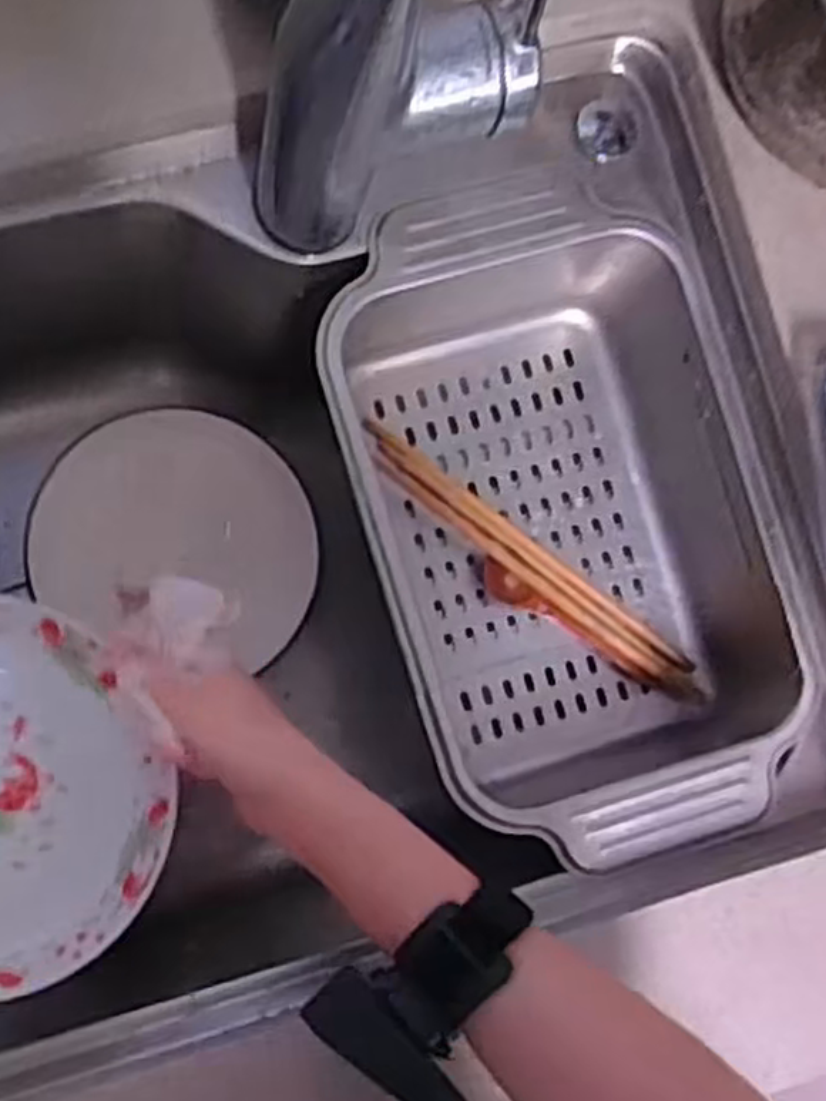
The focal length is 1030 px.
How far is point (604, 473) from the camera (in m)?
0.506
